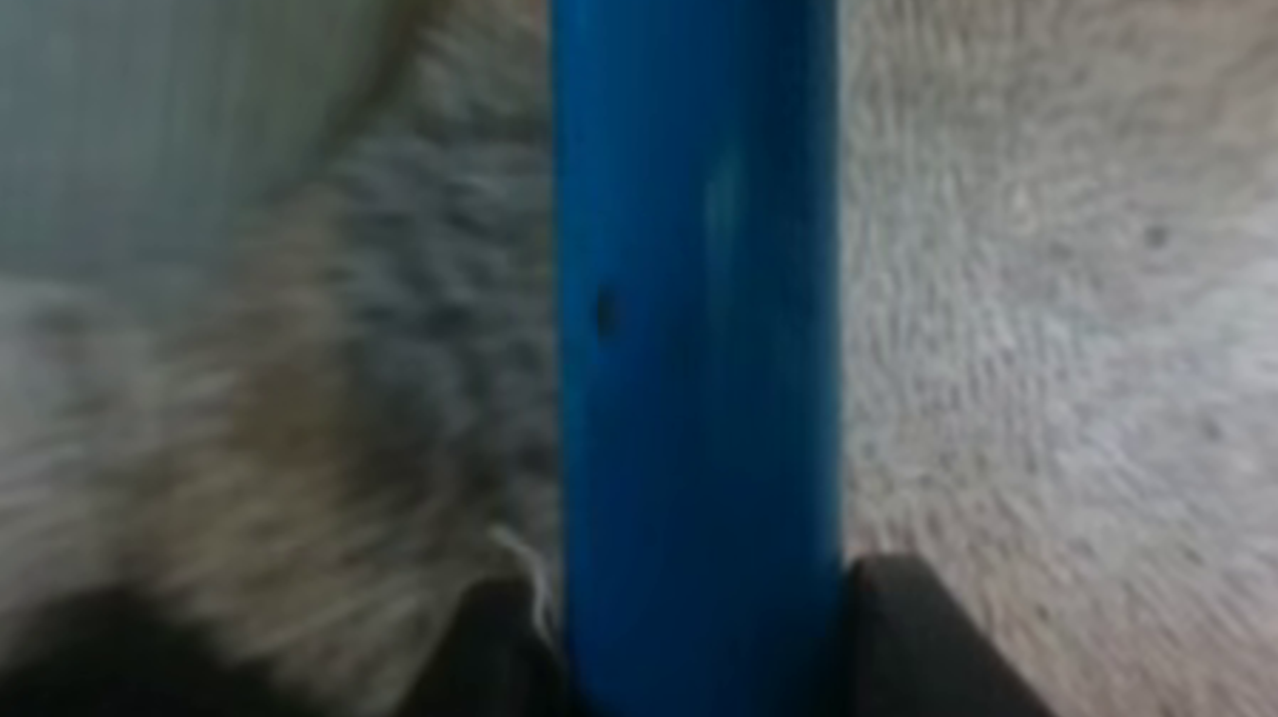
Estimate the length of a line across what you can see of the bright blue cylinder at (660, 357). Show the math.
Physical span ≈ 1.3 cm
Edges: (562, 358), (835, 356)
Span in pixels = sqrt((835 - 562)^2 + (358 - 356)^2) = 273 px
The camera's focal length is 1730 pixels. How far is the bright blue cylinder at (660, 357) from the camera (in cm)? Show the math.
Depth = focal length * physical span / span in pixels = 1730 * 1.3 / 273 = 8.2 cm
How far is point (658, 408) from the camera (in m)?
0.081
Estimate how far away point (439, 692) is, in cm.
7.7
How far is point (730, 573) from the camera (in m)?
0.082
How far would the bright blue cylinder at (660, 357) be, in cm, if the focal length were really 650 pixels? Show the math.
Depth = focal length * physical span / span in pixels = 650 * 1.3 / 273 = 3.1 cm
